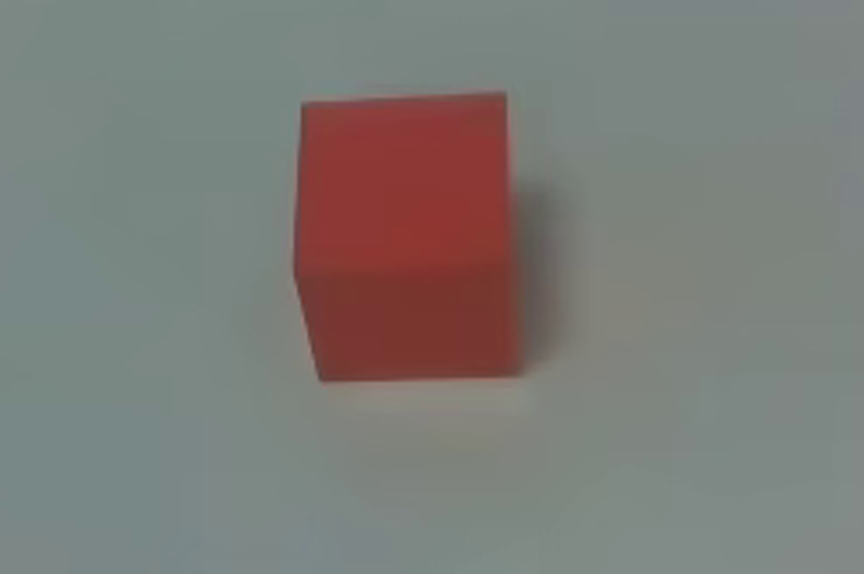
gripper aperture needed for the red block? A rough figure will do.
41 mm

